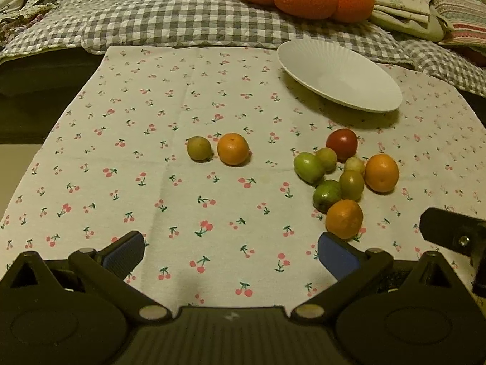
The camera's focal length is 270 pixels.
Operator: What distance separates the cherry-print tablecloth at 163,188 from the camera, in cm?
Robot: about 27.0 cm
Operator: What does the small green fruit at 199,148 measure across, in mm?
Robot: about 27 mm
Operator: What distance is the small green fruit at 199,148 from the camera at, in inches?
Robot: about 11.3 in
